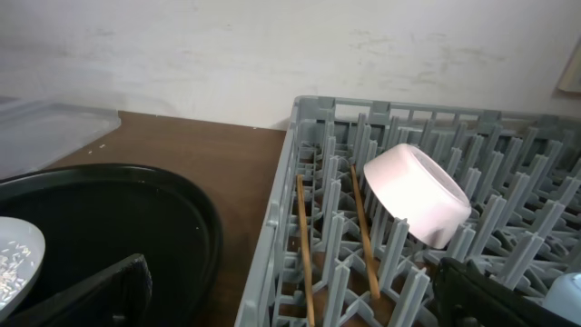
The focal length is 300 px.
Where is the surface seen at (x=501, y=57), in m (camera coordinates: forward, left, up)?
(0.503, -0.369, 0.181)

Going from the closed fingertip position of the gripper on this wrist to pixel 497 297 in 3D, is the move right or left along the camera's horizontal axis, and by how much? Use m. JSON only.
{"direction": "right", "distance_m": 0.048}

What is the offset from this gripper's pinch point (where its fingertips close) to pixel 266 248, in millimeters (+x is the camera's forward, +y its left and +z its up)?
(111, 15, -25)

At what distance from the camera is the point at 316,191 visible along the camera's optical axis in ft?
1.379

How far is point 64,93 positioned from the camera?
0.726 m

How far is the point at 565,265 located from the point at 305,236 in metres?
0.284

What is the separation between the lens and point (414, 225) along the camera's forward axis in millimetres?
279

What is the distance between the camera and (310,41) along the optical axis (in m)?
0.557

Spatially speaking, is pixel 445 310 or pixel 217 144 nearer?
pixel 445 310

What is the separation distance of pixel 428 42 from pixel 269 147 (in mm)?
346

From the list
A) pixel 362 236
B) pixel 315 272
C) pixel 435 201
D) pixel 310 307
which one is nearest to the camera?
pixel 310 307

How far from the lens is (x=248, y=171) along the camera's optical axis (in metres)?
0.500

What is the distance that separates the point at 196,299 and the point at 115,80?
613mm

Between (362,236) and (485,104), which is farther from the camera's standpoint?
(485,104)

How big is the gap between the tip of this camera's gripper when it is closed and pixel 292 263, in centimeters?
22.0

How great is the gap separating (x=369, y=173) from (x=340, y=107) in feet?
0.862

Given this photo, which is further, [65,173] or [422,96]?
[422,96]

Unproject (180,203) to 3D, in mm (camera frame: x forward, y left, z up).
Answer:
(405, 148, -57)

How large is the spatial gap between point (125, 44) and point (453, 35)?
653mm

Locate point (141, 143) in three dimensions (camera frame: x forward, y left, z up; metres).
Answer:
(0.565, 0.283, 0.036)

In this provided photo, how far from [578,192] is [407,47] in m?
0.343

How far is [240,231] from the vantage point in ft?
1.211

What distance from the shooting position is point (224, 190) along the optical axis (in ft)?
1.466

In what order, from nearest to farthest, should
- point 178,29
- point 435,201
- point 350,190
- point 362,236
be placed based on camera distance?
1. point 435,201
2. point 362,236
3. point 350,190
4. point 178,29

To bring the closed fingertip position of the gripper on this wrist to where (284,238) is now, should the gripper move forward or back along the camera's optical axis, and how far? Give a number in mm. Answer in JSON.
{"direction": "forward", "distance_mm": 201}

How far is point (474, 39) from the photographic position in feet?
1.639

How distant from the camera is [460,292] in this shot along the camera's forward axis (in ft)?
0.258
